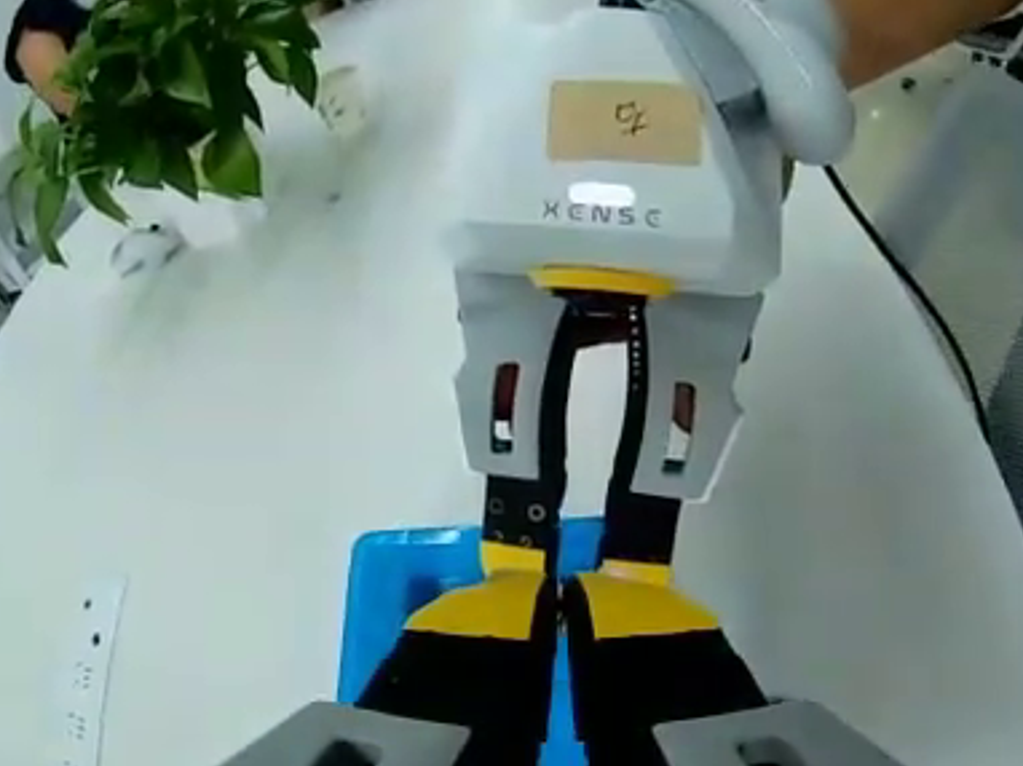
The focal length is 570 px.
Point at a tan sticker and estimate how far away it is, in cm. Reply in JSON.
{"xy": [627, 121], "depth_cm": 9.2}
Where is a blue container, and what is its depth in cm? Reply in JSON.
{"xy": [400, 569], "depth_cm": 25.0}
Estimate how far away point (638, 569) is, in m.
0.156
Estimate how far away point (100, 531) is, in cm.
31.3
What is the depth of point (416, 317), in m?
0.415
